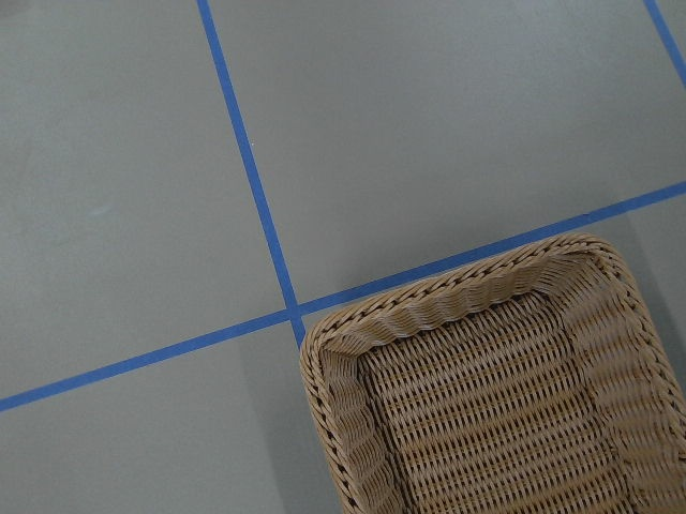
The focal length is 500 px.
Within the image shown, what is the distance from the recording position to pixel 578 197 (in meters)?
0.439

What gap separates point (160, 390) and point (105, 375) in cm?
5.1

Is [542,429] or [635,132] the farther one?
[635,132]

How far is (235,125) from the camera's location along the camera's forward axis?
0.465m

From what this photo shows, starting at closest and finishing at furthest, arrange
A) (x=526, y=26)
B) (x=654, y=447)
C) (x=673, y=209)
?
(x=654, y=447) → (x=673, y=209) → (x=526, y=26)

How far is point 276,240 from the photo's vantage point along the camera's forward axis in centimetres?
44.5

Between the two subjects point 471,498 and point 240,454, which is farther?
point 240,454

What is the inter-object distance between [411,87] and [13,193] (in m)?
0.385

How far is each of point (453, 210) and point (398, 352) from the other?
0.445 ft

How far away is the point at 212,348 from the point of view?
0.431 meters

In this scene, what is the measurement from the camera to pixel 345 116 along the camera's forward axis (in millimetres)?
462

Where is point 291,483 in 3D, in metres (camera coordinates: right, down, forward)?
(-0.043, 0.185, 0.408)

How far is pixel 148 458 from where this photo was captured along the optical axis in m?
0.417

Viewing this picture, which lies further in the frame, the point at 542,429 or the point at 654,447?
the point at 542,429

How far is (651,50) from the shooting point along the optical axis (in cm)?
45.9

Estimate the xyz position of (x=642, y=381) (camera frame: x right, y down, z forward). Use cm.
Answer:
(21.5, 8.8, 35.6)

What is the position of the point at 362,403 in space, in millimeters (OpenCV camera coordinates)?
(16, 117, 403)

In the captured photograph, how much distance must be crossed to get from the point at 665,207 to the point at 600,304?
0.436 feet

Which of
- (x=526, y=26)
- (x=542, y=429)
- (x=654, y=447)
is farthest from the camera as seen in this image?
(x=526, y=26)

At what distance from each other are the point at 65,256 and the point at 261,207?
18.3cm

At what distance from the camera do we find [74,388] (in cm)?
43.1

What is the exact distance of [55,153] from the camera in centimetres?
46.9

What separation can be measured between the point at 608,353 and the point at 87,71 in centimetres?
52.7
